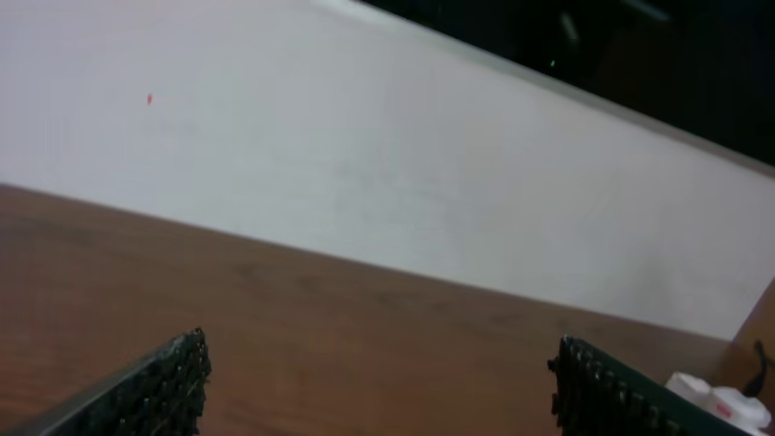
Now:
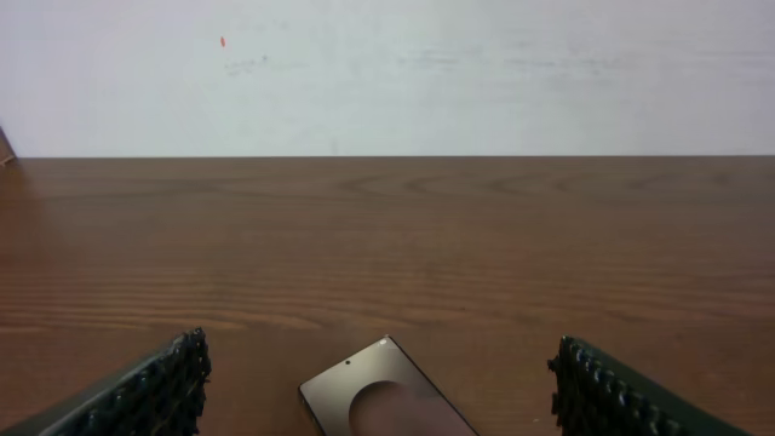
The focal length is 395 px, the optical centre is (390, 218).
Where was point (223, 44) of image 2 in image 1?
[149, 100]
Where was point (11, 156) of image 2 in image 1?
out of view
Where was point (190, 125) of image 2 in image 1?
[86, 165]
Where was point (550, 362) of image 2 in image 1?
on the gripper
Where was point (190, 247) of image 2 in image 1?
[38, 306]
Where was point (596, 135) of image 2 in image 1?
[476, 267]
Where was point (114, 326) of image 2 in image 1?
out of view
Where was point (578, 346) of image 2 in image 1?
on the gripper
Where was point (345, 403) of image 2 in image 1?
out of view
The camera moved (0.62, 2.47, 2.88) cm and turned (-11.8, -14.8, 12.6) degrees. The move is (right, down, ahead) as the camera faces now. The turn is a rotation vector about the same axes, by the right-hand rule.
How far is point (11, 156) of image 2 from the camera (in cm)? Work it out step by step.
Match in image 1: out of view, so can't triangulate
Depth ≈ 58.5 cm
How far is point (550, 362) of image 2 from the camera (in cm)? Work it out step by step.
Match in image 1: it moves with the camera, so can't triangulate
Depth ≈ 28.3 cm
